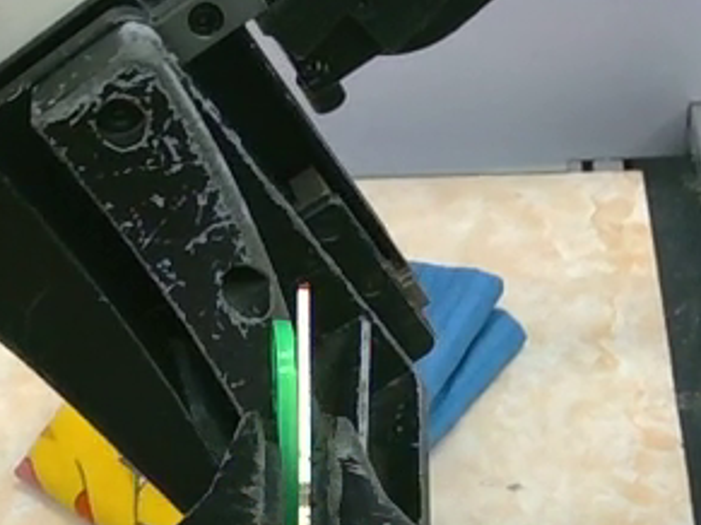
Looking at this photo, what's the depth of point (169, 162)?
Close to 0.142 m.
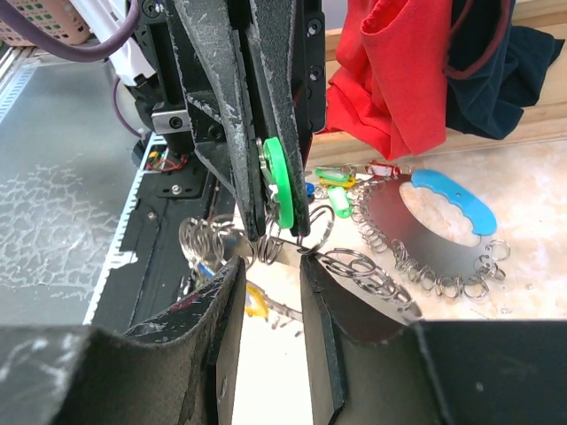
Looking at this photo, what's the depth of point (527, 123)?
Close to 0.412 m.
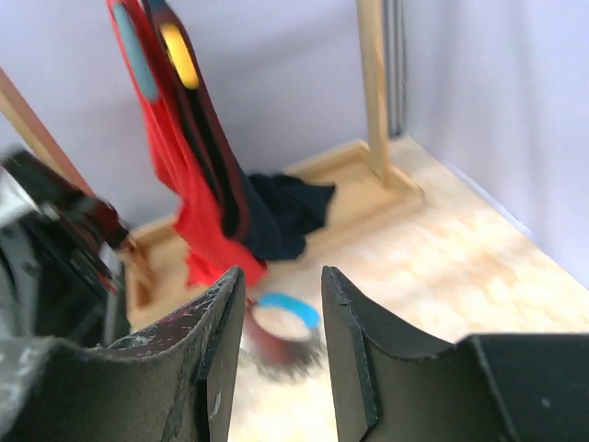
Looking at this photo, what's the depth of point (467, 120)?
Close to 0.679 m.
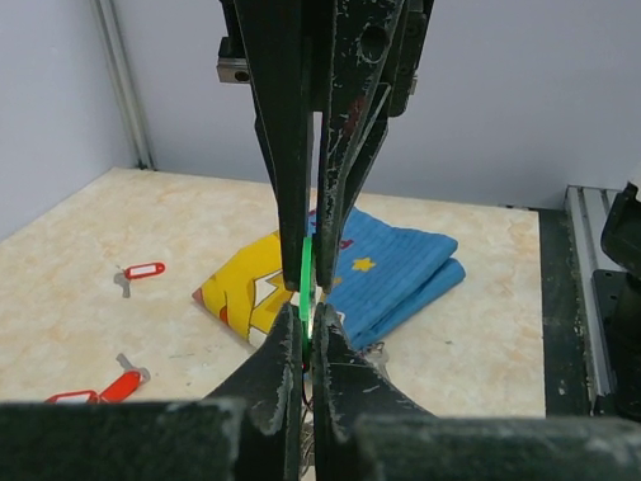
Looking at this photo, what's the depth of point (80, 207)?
Close to 0.756 m.
